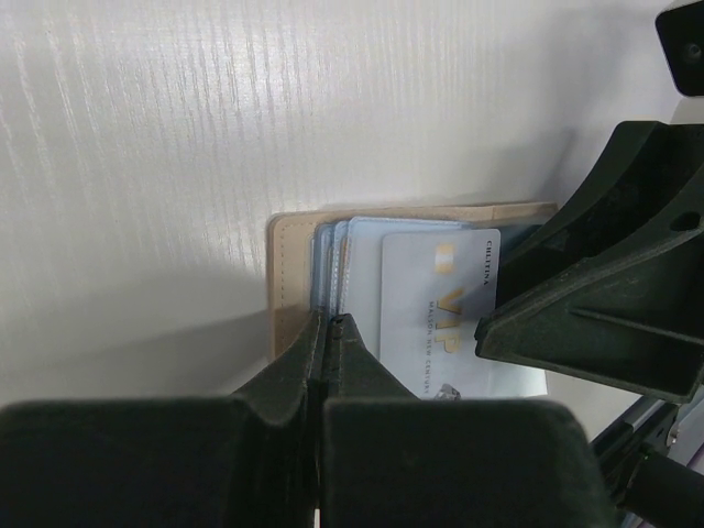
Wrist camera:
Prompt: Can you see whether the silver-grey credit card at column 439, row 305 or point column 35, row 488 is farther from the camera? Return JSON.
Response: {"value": "silver-grey credit card at column 439, row 305"}

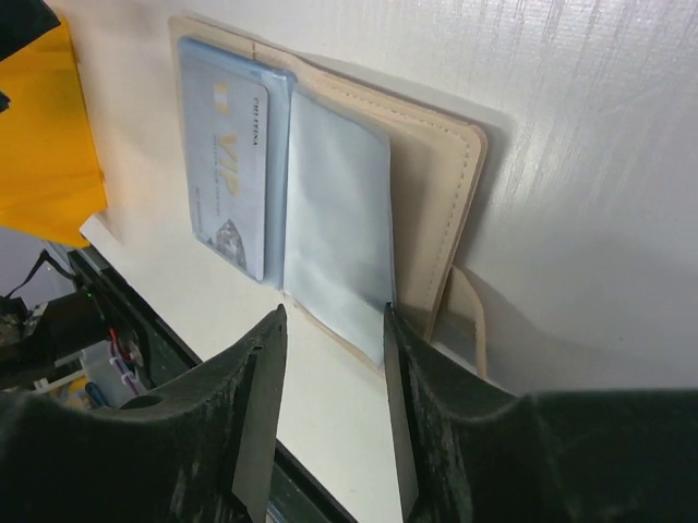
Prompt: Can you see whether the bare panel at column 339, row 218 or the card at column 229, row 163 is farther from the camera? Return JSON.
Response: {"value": "card"}

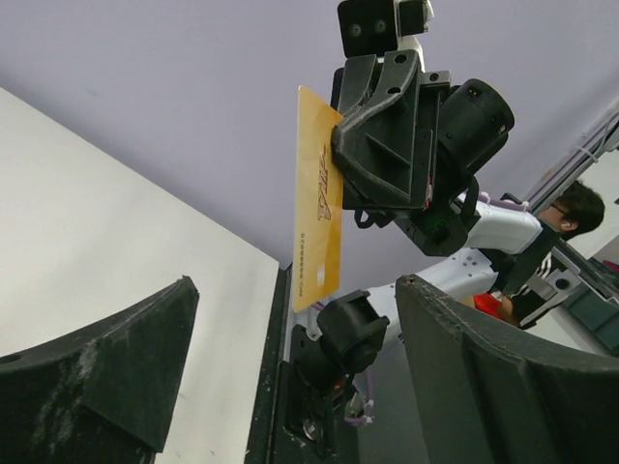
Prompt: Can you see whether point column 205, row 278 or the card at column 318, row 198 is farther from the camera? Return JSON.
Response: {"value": "point column 205, row 278"}

